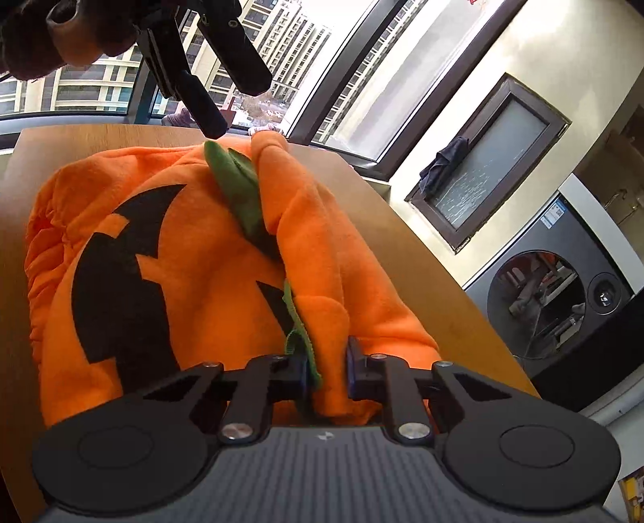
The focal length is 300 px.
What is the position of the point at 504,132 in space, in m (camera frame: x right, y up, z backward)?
(0.908, 0.724, -1.212)

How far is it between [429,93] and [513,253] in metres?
0.955

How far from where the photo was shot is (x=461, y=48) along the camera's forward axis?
1.168 m

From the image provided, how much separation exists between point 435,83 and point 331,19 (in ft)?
2.530

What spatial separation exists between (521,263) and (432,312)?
1.164m

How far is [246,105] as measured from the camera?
0.978 m

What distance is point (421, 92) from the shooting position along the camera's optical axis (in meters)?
1.410

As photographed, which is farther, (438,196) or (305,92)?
(438,196)

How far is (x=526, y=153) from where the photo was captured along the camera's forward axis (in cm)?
114.6

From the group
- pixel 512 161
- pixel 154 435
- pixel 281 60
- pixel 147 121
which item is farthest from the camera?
pixel 512 161

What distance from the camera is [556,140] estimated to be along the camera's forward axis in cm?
101.3

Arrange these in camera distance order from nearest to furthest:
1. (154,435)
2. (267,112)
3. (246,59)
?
1. (154,435)
2. (246,59)
3. (267,112)

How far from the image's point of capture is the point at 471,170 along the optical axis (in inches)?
54.66

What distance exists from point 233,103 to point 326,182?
0.767 m

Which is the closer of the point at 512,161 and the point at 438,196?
the point at 512,161

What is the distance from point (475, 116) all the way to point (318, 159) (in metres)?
1.308

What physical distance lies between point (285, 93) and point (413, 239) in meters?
0.944

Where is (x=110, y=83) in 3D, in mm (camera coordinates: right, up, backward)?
(-687, 608, -619)

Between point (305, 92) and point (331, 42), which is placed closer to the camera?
point (331, 42)

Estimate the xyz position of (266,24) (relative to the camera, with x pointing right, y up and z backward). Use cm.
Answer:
(-20.6, 85.3, -74.3)

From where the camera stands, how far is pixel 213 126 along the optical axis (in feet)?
0.585

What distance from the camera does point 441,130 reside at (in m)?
1.424

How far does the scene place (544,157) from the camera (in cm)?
107.8
